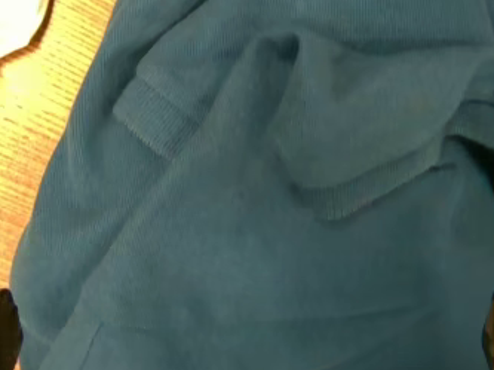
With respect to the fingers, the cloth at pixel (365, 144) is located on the right.
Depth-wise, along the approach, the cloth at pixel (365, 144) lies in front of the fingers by 11.0 centimetres.
